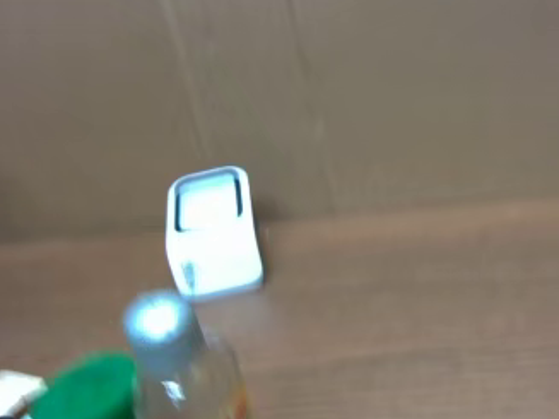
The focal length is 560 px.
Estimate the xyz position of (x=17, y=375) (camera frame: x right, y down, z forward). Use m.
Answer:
(-0.240, 0.153, 0.520)

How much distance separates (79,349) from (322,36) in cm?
39.5

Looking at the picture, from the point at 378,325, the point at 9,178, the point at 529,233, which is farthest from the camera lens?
the point at 9,178

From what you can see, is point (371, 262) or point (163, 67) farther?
point (163, 67)

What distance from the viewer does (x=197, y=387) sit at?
0.246 m

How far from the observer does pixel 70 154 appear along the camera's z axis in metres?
0.757

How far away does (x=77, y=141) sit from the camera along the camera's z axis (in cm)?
74.4

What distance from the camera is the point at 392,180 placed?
2.082 ft

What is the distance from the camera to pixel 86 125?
728mm

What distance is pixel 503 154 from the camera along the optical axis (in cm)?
58.4

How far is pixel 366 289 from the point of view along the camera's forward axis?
509mm

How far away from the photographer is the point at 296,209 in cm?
69.0

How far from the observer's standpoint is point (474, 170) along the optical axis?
0.600m

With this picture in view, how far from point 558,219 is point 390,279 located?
0.614 ft

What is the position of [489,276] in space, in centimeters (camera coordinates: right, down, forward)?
(18.9, 6.0, 48.2)

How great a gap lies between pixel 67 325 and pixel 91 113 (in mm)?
274

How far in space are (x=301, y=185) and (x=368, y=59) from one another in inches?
6.66

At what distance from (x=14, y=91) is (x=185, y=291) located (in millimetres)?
377

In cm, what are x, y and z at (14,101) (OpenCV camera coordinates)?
(-33.7, -13.7, 74.7)

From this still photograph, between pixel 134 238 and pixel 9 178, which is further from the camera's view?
pixel 9 178

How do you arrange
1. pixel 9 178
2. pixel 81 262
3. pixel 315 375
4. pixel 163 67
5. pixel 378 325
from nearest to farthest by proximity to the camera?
1. pixel 315 375
2. pixel 378 325
3. pixel 163 67
4. pixel 81 262
5. pixel 9 178

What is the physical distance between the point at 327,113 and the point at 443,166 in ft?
0.466

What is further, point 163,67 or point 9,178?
point 9,178
